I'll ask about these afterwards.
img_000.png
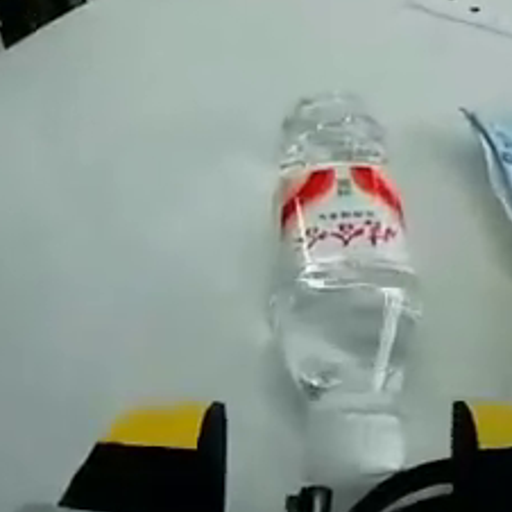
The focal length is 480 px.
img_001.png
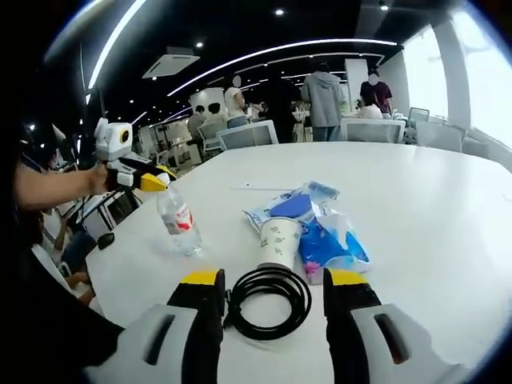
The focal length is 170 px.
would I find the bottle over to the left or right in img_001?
Left
